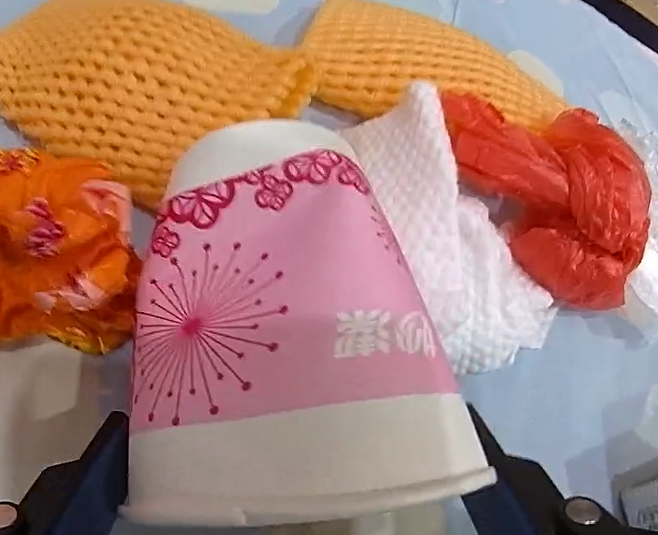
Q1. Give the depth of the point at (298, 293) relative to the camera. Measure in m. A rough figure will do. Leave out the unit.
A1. 0.09

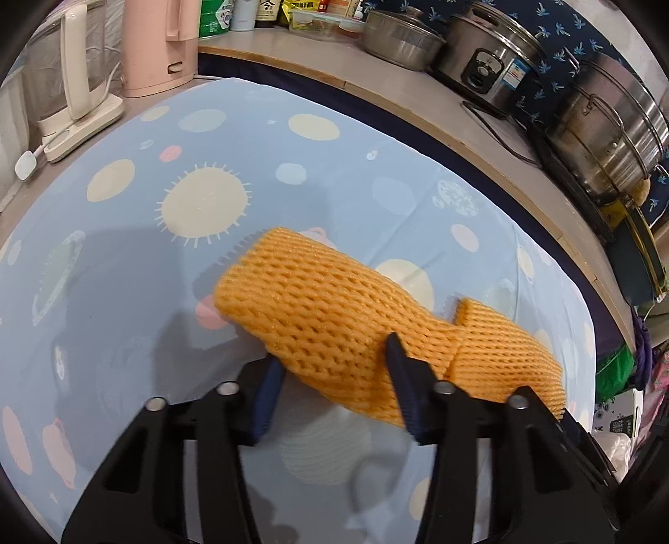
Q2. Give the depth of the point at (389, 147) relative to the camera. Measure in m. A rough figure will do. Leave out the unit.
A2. 0.24

